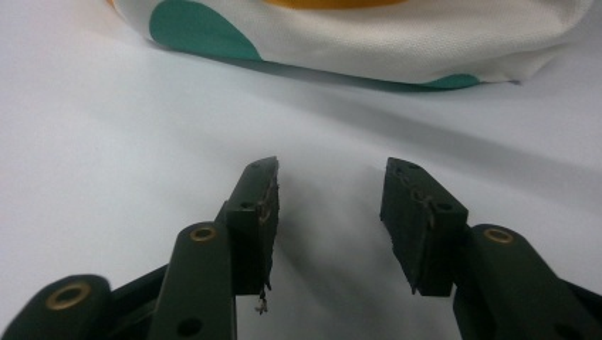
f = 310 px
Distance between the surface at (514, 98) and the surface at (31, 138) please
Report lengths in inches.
8.7 in
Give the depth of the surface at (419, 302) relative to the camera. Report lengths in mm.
101 mm
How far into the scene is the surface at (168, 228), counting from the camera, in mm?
114 mm
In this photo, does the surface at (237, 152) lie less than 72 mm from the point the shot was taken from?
no
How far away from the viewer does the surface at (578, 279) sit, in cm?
10.3 cm
